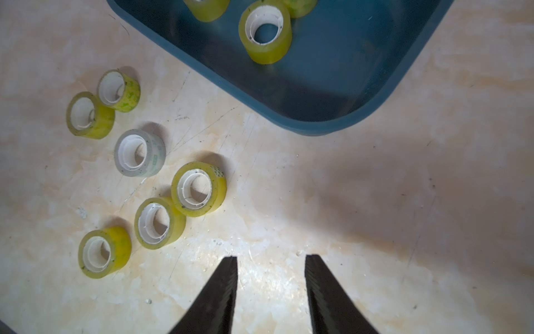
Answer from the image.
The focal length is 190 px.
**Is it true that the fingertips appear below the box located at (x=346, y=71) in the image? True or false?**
true

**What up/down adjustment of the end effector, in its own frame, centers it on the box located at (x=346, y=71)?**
8.3 centimeters up

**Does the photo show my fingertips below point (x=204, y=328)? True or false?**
false

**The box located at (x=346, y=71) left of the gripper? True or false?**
false

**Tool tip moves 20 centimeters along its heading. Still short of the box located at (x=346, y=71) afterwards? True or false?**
false

